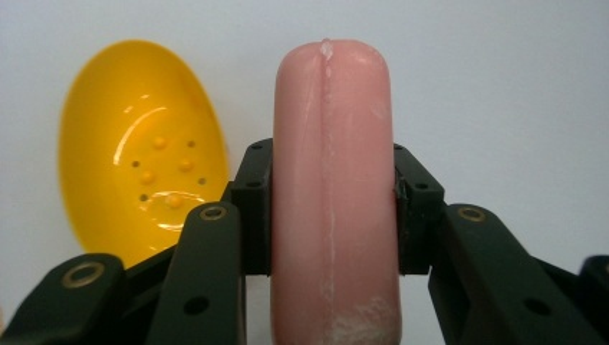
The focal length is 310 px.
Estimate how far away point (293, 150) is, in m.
0.079
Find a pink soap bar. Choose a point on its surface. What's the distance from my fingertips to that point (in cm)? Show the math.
Where the fingertips would meet: at (318, 159), depth ≈ 10.8 cm
Pink soap bar: at (335, 289), depth ≈ 7.2 cm
Ahead = object depth − fingertip depth = 7.2 − 10.8 = -3.6 cm
Right of the fingertips ≈ 0.2 cm
Down from the fingertips ≈ 3.2 cm
Straight-line distance = √(ahead² + right² + down²) = √((-3.6)² + 0.2² + 3.2²) = 4.8 cm
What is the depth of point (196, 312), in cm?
5.3
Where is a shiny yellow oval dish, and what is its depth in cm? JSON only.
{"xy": [144, 166], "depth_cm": 17.2}
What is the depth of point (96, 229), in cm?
13.9
